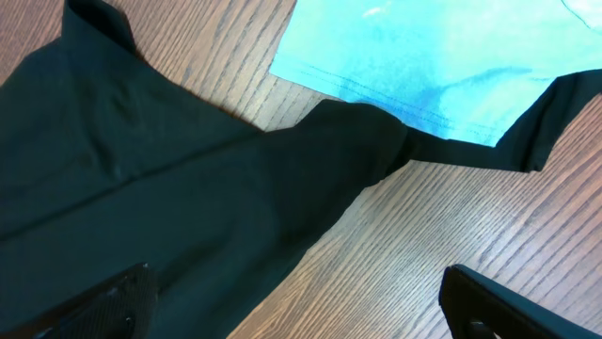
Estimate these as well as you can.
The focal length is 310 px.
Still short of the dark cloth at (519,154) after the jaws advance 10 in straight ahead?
No
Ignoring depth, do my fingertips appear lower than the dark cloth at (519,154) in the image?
Yes
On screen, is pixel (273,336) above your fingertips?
No
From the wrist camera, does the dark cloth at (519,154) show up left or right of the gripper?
Right
